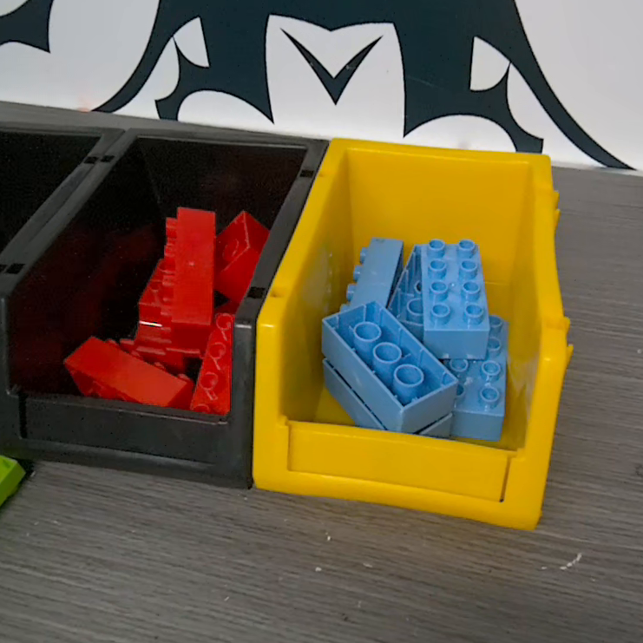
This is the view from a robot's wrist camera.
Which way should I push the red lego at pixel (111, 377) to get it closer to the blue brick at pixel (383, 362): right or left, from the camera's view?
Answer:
Right.
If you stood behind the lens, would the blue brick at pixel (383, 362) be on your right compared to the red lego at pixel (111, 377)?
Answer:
Yes.
